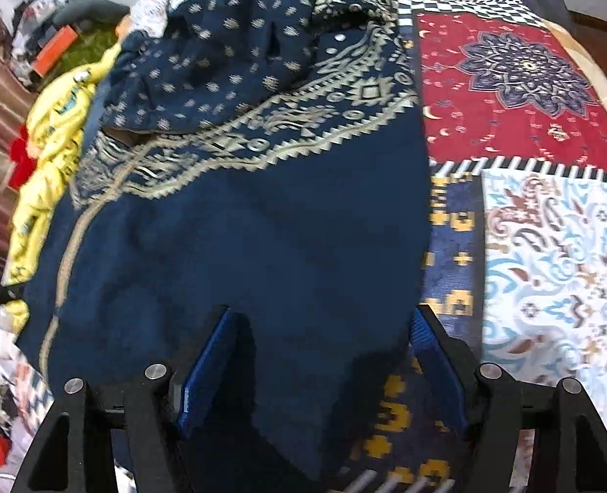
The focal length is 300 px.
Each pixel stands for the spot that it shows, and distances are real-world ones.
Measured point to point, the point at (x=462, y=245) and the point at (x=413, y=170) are 4.7 cm apart.
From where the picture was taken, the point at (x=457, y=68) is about 17.7 cm away.
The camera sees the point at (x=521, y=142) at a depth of 13.3 cm.
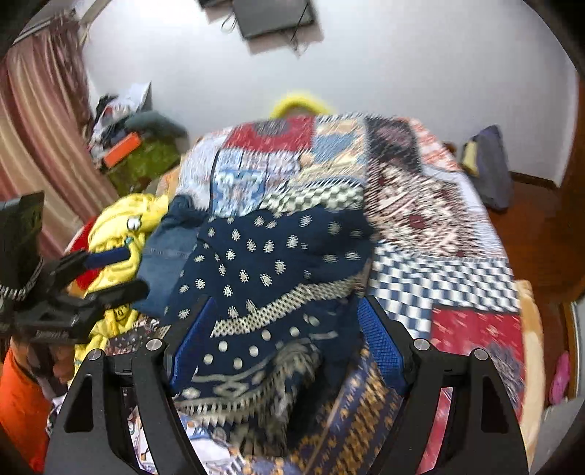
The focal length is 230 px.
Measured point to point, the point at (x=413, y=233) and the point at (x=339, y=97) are 105.1 cm apart.
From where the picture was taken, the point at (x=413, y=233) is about 34.2 cm away.
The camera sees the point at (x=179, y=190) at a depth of 51.1 cm.
